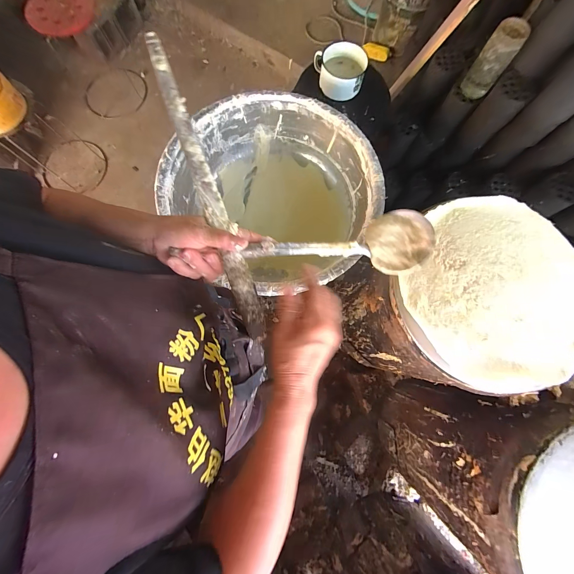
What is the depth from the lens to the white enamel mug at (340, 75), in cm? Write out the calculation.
Opposite edges: (340, 41), (340, 102)
Real size parallel to the image plane ≈ 20.0 cm
Apparent size = 102 − 41 = 61 px
Focal length ≈ 270 px
Depth = focal length × real size ÷ apparent size = 270 × 20.0 ÷ 61 = 88.5 cm
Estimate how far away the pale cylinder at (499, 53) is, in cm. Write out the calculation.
Opposite edges: (522, 18), (467, 99)
Real size parallel to the image plane ≈ 27.7 cm
Apparent size = √((522 − 467)² + (99 − 18)²) = 98 px
Depth = focal length × real size ÷ apparent size = 270 × 27.7 ÷ 98 = 76.3 cm
